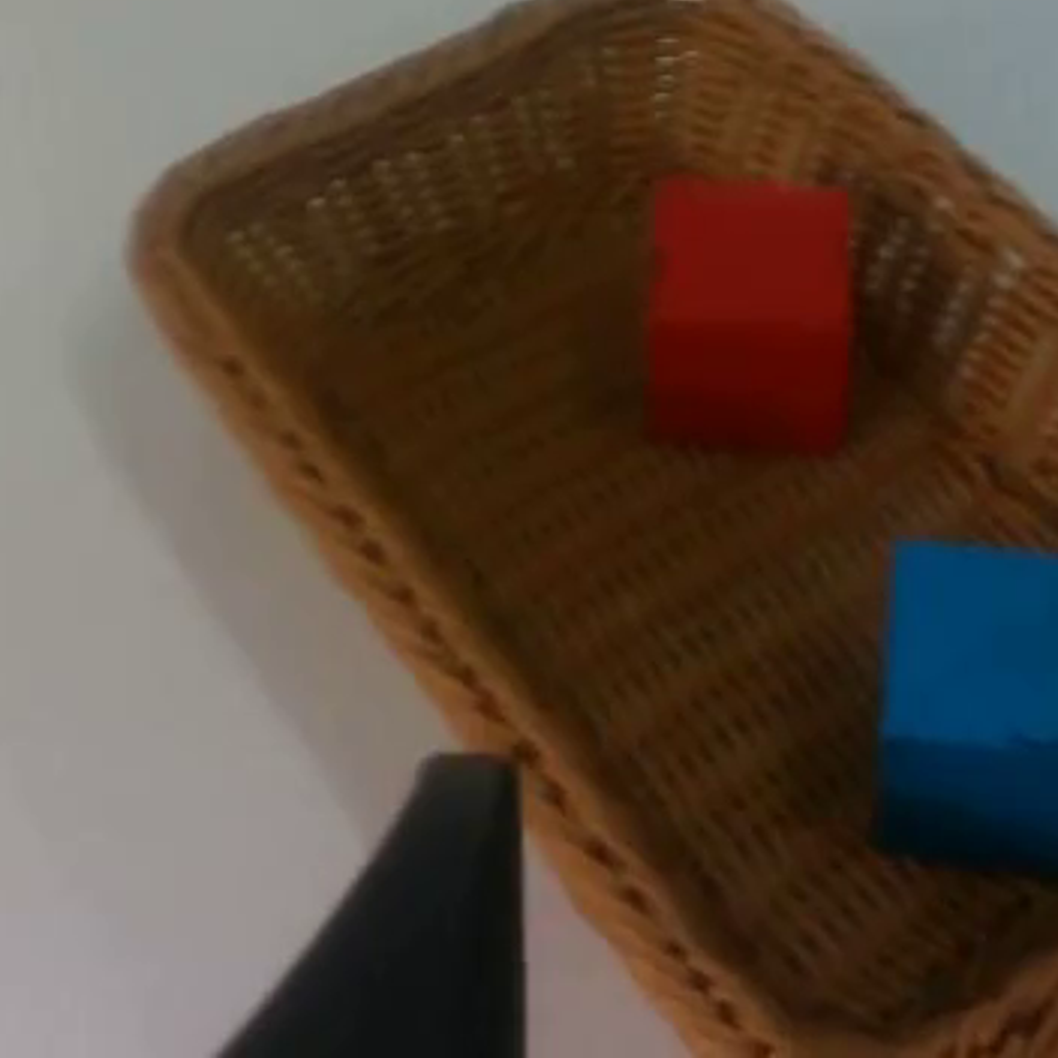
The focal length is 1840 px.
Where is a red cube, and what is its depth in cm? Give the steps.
Pixel: (746, 311)
Edges: (745, 449), (754, 182)
Size in pixels = sqrt((754 - 745)^2 + (449 - 182)^2) = 267 px
True size: about 6.9 cm
Depth = focal length * true size / size in pixels = 1840 * 6.9 / 267 = 47.6 cm
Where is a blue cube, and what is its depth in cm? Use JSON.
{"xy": [1011, 695], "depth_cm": 37.4}
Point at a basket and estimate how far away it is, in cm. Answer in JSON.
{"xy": [389, 79], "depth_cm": 49.6}
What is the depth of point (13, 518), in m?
0.48
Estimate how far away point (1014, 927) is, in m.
0.40
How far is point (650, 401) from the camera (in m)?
0.47
